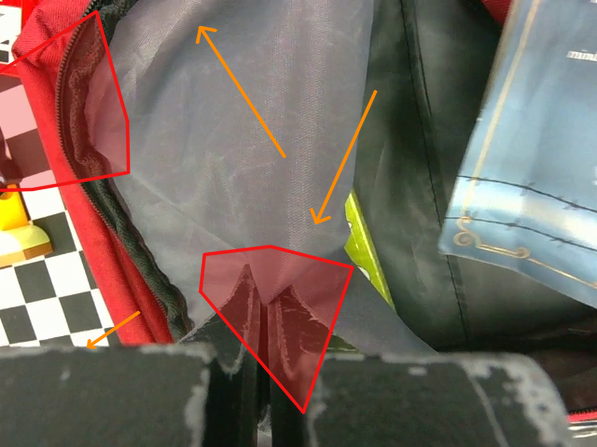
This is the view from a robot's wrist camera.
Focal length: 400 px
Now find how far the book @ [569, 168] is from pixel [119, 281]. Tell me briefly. Close to 10 inches.
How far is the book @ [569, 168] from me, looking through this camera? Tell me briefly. Roughly 7 inches from the viewpoint.
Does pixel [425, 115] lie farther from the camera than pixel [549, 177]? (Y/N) Y
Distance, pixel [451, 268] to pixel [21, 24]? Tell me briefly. 15 inches
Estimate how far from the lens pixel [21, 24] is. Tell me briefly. Approximately 12 inches.
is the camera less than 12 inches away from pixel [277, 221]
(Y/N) Y
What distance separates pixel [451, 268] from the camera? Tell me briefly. 11 inches, roughly.
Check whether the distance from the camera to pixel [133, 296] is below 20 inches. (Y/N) Y
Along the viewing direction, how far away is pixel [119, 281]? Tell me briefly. Its depth is about 10 inches.
